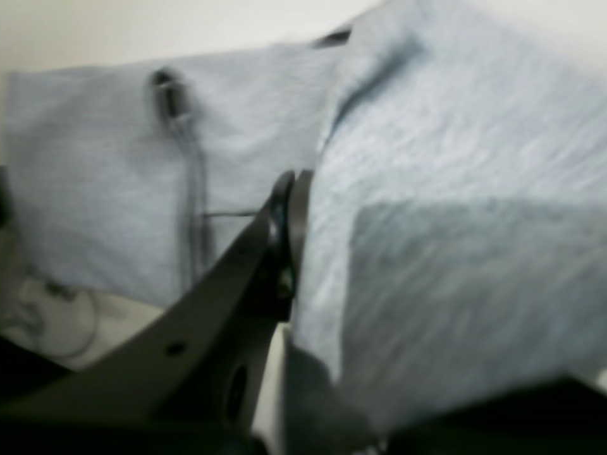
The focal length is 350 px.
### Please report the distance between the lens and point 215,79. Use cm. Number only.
21.3

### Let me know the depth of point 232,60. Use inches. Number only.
8.4

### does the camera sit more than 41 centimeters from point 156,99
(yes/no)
no

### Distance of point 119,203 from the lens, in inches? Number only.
9.3

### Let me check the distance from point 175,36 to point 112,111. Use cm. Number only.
6.6

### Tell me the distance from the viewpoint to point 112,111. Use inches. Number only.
9.5

